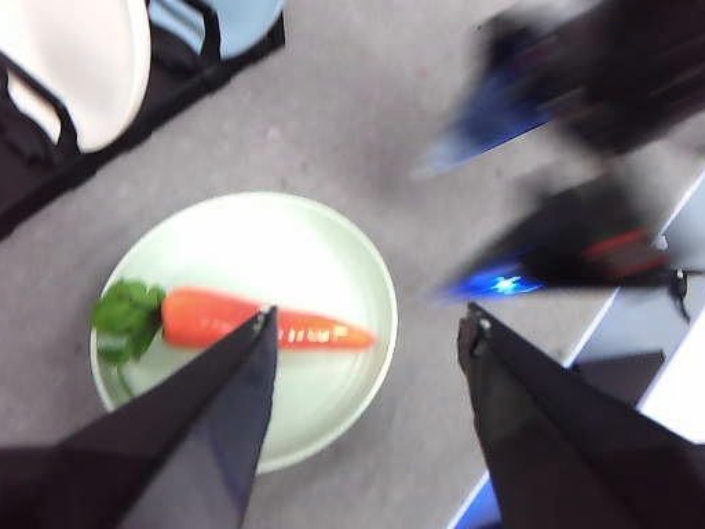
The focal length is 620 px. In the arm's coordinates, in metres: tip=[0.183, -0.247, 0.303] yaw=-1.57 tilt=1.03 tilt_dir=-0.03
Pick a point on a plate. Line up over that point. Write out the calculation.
Plate: pixel (266, 247)
Where the gripper would land: below the picture
Error right in the picture ≈ -0.068 m
Error up in the picture ≈ 0.206 m
Picture right, in the arm's axes = (cos(yaw), sin(yaw)) = (cos(-1.57), sin(-1.57)) = (0.001, -1.000)
Picture up, in the arm's axes = (-sin(yaw), cos(yaw)) = (1.000, 0.001)
Move = error right × picture right + error up × picture up = -0.068 × (0.001, -1.000) + 0.206 × (1.000, 0.001) = (0.206, 0.068) m
Goal = tip + move = (0.183, -0.247) + (0.206, 0.068) = (0.389, -0.179) m
Length of the move = √(0.206² + 0.068²) = 0.217 m
Lined up before the move (within 0.02 m)? 0.217 ≥ 0.02, so no
